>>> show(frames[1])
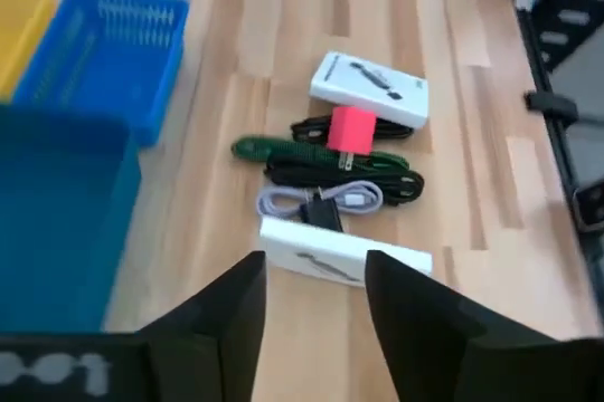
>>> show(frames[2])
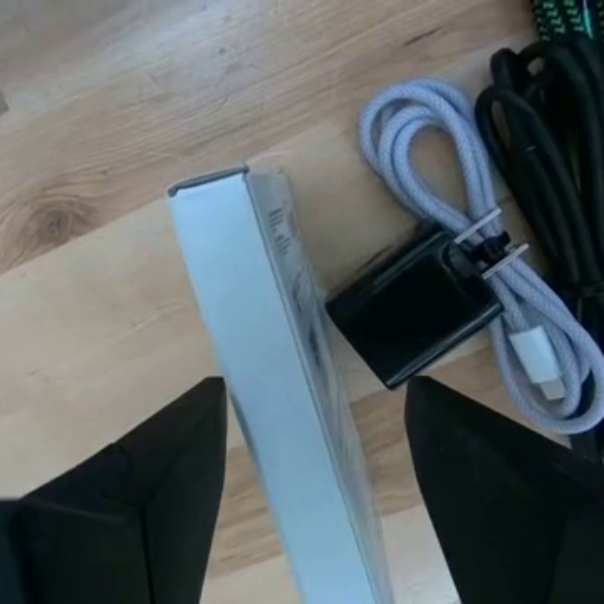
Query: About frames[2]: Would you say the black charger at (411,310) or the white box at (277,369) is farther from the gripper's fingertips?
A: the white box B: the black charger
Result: B
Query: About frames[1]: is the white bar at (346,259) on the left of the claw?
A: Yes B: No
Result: B
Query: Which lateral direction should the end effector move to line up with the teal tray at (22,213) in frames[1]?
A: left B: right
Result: A
